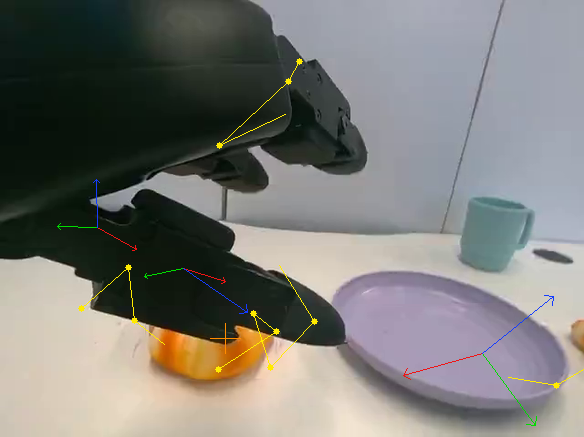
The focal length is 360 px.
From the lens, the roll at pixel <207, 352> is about 27.4 cm away.
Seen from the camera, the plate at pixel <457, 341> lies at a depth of 35.2 cm.
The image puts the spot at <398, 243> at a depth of 62.3 cm.
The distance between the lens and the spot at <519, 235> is 50.7 cm.
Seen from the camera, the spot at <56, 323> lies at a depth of 33.6 cm.
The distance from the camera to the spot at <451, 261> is 56.1 cm.
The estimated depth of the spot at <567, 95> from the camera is 58.6 cm.
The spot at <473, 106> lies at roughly 58.7 cm from the camera.
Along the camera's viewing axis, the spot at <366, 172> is 62.3 cm out.
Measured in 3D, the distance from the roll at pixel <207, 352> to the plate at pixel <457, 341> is 24.1 cm.
